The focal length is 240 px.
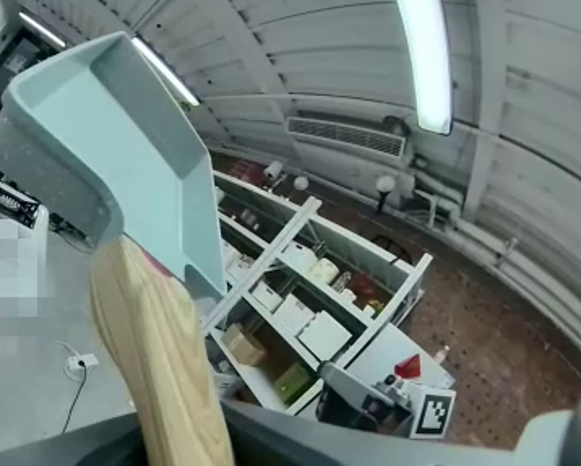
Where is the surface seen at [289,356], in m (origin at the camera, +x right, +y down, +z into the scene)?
(0.044, 1.109, 2.098)

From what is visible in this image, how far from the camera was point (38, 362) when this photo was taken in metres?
0.719

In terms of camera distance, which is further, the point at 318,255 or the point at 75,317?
the point at 318,255

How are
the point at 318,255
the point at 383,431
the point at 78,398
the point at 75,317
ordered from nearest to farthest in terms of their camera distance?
the point at 383,431
the point at 78,398
the point at 75,317
the point at 318,255

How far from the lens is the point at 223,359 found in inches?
76.45

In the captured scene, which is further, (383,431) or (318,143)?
(318,143)

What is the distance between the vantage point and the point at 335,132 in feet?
7.736

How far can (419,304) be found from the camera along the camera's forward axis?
2.057 metres

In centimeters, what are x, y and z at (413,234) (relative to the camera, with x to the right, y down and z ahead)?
(115.8, -1.6, 240.6)

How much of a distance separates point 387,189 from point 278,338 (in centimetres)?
160.4

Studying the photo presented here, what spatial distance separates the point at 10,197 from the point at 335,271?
198.7 centimetres

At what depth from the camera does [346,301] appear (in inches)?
67.24

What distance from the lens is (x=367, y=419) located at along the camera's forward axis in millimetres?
267

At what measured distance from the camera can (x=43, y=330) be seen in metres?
0.925

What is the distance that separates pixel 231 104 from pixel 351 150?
81.73 inches

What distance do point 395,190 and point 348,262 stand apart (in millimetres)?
766

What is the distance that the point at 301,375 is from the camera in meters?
1.662
